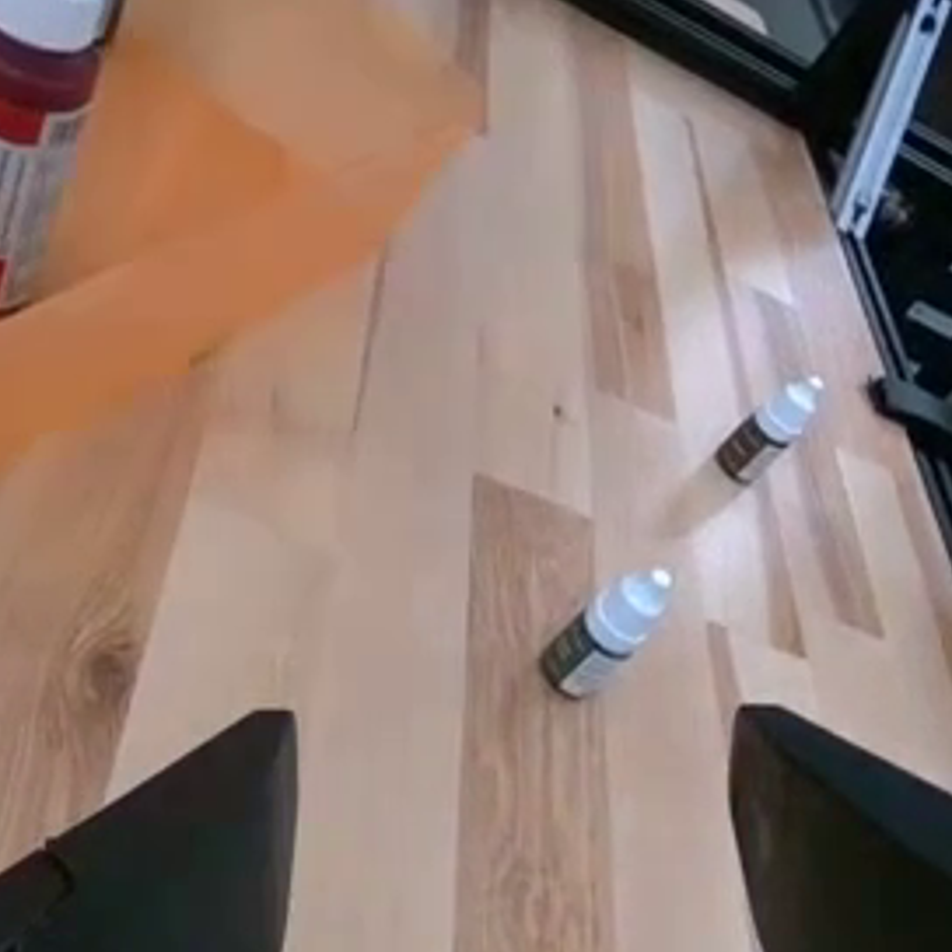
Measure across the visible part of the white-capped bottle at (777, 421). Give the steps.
Actual span ≈ 4.9 cm
Edges: (726, 470), (821, 382)
Span in pixels = sqrt((821 - 726)^2 + (470 - 382)^2) = 129 px
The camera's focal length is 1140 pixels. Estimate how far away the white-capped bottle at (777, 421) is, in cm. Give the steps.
Distance from the camera = focal length * actual span / span in pixels = 1140 * 4.9 / 129 = 43.3 cm
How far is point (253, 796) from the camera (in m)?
0.087
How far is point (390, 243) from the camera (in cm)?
44.3
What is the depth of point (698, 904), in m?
0.315
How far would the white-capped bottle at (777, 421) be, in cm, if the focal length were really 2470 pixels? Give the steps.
Distance from the camera = focal length * actual span / span in pixels = 2470 * 4.9 / 129 = 93.8 cm
